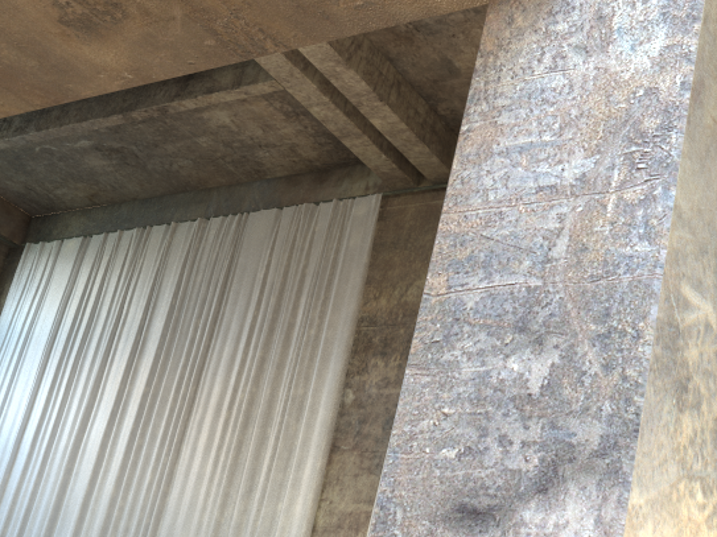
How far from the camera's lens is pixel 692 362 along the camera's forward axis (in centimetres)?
296

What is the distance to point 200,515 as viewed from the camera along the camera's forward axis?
15422 millimetres

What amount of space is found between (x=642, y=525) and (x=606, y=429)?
0.80ft

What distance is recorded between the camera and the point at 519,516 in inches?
107

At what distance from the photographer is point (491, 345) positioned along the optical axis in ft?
9.95

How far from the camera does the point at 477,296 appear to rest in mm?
3143

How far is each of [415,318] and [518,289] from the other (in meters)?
12.0

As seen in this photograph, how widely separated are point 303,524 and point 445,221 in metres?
11.5

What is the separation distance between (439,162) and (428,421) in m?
12.6

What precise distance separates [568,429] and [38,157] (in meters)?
17.7

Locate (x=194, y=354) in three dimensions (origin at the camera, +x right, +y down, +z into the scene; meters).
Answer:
(-2.34, 1.25, 17.00)

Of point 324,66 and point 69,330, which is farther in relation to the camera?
point 69,330

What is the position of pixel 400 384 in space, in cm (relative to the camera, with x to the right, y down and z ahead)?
(53, 147, 1470)

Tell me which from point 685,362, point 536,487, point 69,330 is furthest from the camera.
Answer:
point 69,330

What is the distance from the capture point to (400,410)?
10.2 ft

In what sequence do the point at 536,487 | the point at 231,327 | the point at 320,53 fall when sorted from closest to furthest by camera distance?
the point at 536,487, the point at 320,53, the point at 231,327

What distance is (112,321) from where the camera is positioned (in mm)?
18460

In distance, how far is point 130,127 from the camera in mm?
17804

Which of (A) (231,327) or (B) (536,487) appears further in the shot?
(A) (231,327)

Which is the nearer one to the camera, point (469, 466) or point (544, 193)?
point (469, 466)

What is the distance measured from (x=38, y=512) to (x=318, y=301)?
5424 millimetres

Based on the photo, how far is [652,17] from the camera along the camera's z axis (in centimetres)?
325

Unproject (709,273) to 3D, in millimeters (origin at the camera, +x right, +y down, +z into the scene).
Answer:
(950, 10, 3091)
